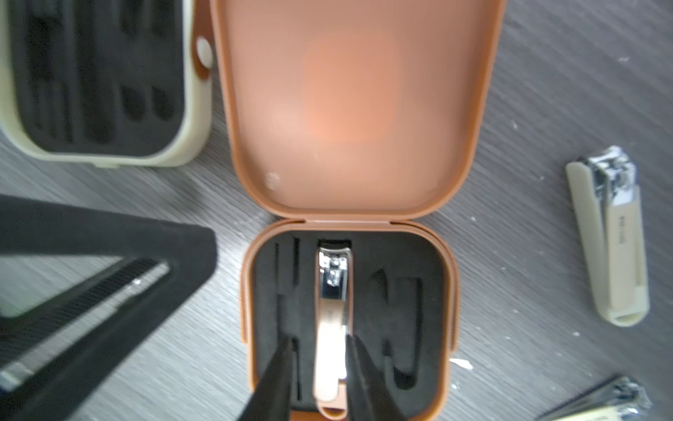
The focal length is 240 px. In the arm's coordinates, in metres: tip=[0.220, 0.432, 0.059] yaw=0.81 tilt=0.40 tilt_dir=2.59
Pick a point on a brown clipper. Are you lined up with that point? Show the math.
Brown clipper: at (332, 309)
Spot straight below the gripper: (333, 321)
Error right in the picture ≈ -0.001 m
Error up in the picture ≈ 0.005 m
Picture right, in the arm's axes = (cos(yaw), sin(yaw)) = (cos(0.81), sin(0.81)) = (0.689, 0.724)
Picture up, in the arm's axes = (-sin(yaw), cos(yaw)) = (-0.724, 0.689)
Move = error right × picture right + error up × picture up = -0.001 × (0.689, 0.724) + 0.005 × (-0.724, 0.689) = (-0.004, 0.003) m
New position = tip + move = (0.220, 0.432) + (-0.004, 0.003) = (0.216, 0.435) m
Length of the move = √((-0.004)² + 0.003²) = 0.005 m
Lined up (within 0.02 m)? 0.005 < 0.02, so yes
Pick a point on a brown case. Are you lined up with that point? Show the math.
Brown case: at (449, 291)
Spot straight below the gripper: (333, 321)
Error right in the picture ≈ 0.054 m
Error up in the picture ≈ 0.014 m
Picture right, in the arm's axes = (cos(yaw), sin(yaw)) = (cos(0.81), sin(0.81)) = (0.689, 0.724)
Picture up, in the arm's axes = (-sin(yaw), cos(yaw)) = (-0.724, 0.689)
Move = error right × picture right + error up × picture up = 0.054 × (0.689, 0.724) + 0.014 × (-0.724, 0.689) = (0.027, 0.049) m
New position = tip + move = (0.220, 0.432) + (0.027, 0.049) = (0.247, 0.481) m
Length of the move = √(0.027² + 0.049²) = 0.056 m
Lined up (within 0.02 m)? 0.056 ≥ 0.02, so no
